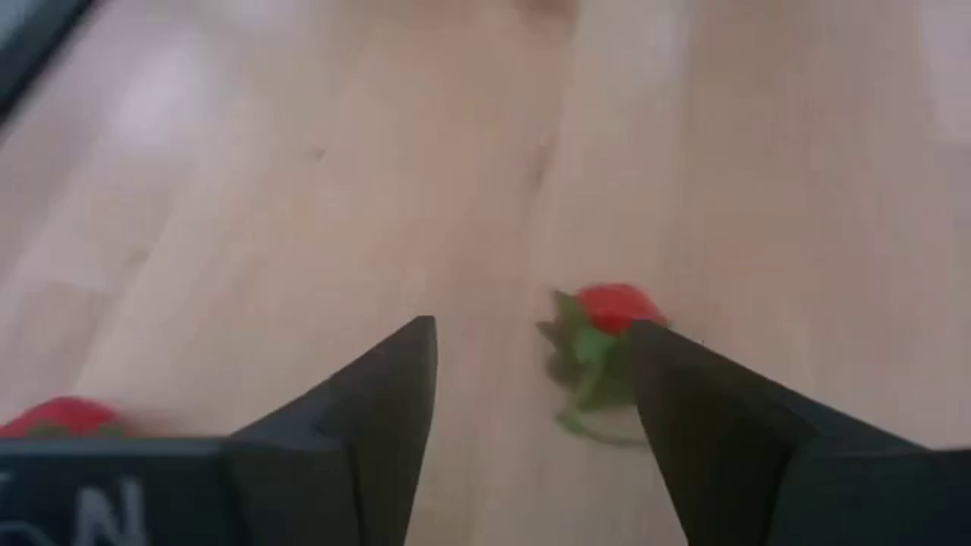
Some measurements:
[request] Give the along-axis distance from the fingertip plane to the red cherry at [615, 304].
[reply] approx. 0.036 meters
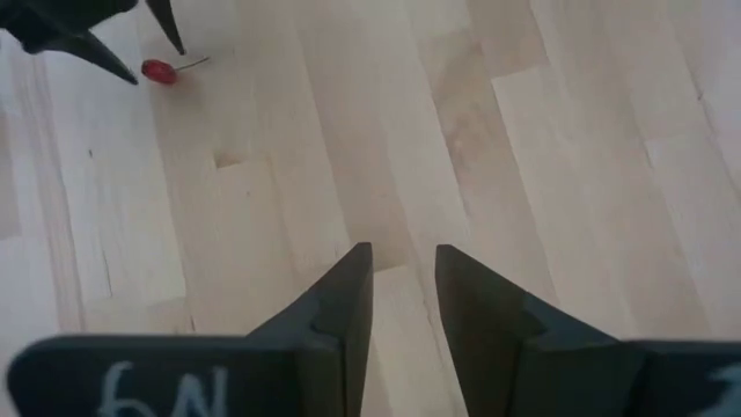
[request] Give the along-axis distance from the fingertip plane to the red cherry at [158, 70].
[reply] approx. 0.232 meters
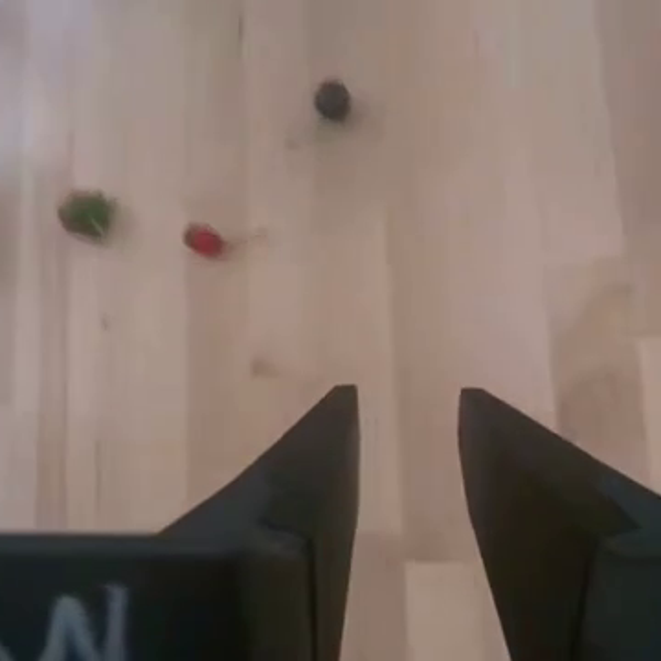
[request] Give the along-axis distance from the fingertip plane to the red cherry at [202, 239].
[reply] approx. 0.289 meters
